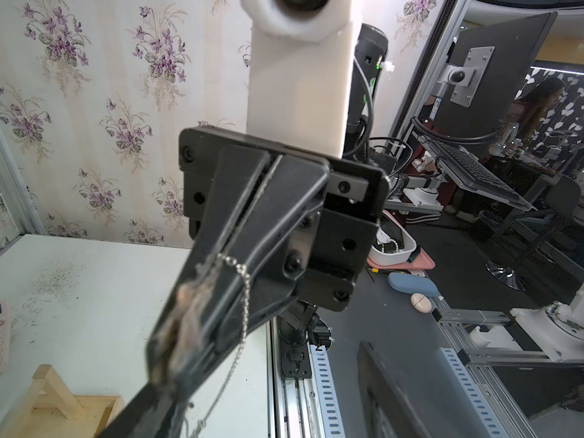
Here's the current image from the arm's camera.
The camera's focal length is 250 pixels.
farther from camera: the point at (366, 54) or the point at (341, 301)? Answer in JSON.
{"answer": "point at (366, 54)"}
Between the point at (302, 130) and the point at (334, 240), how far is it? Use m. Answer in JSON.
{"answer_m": 0.053}
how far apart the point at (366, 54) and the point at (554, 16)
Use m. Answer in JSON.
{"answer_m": 0.498}
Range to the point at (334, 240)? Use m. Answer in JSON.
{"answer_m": 0.125}
